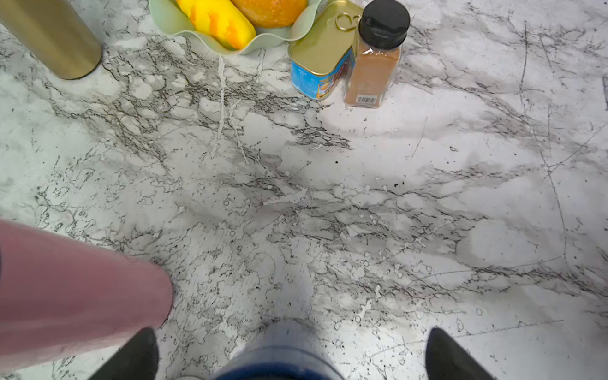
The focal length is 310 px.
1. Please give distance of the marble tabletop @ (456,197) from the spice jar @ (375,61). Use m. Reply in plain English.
roughly 0.150 metres
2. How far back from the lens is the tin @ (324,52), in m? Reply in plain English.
The tin @ (324,52) sits about 0.311 metres away.
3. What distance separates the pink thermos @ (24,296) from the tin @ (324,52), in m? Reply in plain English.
Straight line: 0.290 metres.
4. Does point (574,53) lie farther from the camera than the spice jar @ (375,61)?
yes
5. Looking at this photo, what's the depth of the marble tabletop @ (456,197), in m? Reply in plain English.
Close to 0.320 metres.
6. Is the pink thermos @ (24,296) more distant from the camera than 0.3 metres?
no
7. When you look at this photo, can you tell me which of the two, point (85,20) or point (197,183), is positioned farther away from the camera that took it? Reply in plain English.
That would be point (85,20).
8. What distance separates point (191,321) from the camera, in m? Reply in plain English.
Around 0.281 metres.
